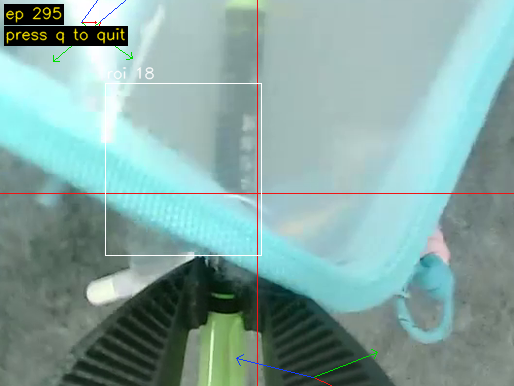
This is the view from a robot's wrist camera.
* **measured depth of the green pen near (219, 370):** 5.2 inches
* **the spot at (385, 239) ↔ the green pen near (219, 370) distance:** 2.5 inches
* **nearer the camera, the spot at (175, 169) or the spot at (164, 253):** the spot at (175, 169)
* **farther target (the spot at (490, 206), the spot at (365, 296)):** the spot at (490, 206)
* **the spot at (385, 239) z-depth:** 5.1 inches
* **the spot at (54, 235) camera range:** 8.0 inches
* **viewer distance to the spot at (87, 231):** 8.0 inches
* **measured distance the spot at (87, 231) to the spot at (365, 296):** 5.4 inches
